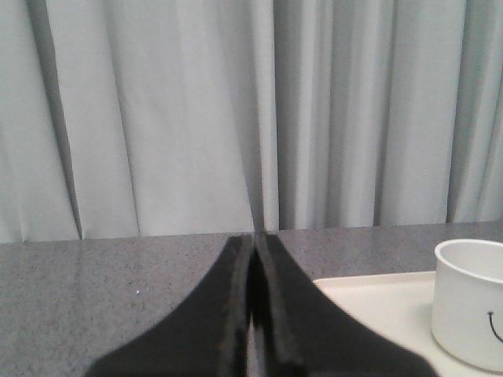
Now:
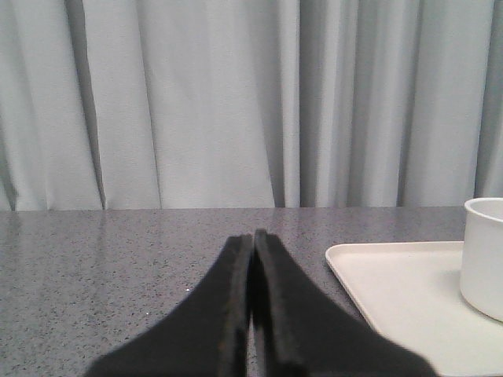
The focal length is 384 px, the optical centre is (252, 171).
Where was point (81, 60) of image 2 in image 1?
[52, 89]
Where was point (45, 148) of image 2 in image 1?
[18, 180]
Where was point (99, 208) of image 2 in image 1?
[75, 238]
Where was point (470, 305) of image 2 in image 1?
[441, 346]
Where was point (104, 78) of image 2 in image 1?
[77, 108]
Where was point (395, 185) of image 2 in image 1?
[372, 204]
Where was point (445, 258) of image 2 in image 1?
[418, 289]
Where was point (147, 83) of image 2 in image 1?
[122, 111]
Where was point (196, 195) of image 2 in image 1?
[175, 221]
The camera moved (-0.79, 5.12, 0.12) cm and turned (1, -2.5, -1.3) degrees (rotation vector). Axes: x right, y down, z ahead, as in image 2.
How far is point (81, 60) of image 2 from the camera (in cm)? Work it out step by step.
Same point in image 1: (52, 89)
Lens distortion: small
With the camera's turn undone = (52, 89) rotated by (-1, 2.5, 1.3) degrees = (75, 93)
Shift in y = 93 − 60 = 33 px
Pixels from centre = 93 − 171 = -78 px
Depth = (focal length × move down − pixels from centre × move ahead) ÷ shift = (384 × 5.12 − (-78) × 0.12) ÷ 33 = (1966.08 − (-9.36)) ÷ 33 = 1975.44 ÷ 33 = 59.9 cm
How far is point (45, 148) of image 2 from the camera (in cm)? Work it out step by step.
Same point in image 1: (18, 180)
Lens distortion: small
With the camera's turn undone = (18, 180) rotated by (-1, 2.5, 1.3) degrees = (40, 181)
Shift in y = 181 − 148 = 33 px
Pixels from centre = 181 − 171 = 10 px
Depth = (focal length × move down − pixels from centre × move ahead) ÷ shift = (384 × 5.12 − 10 × 0.12) ÷ 33 = (1966.08 − 1.2) ÷ 33 = 1964.88 ÷ 33 = 59.5 cm
